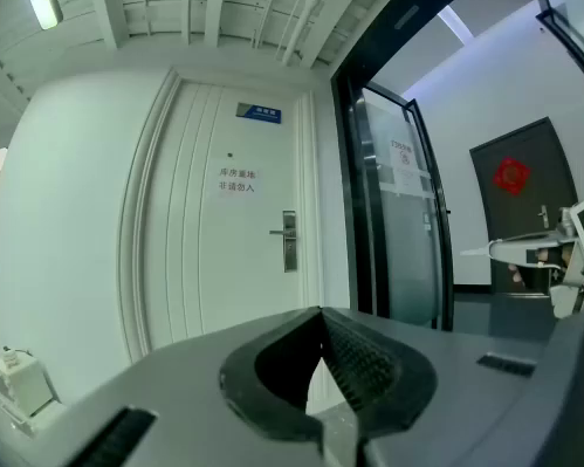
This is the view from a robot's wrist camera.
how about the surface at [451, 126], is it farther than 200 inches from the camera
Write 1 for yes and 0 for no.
0
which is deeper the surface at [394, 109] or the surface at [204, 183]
The surface at [394, 109].
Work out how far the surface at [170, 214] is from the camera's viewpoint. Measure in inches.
32.0 inches.
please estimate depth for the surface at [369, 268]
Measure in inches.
38.5 inches.
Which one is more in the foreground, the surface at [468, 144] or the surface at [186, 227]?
The surface at [186, 227].
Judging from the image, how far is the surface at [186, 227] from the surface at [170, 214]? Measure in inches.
4.2 inches.
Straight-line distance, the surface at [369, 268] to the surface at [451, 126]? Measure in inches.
143.1 inches.
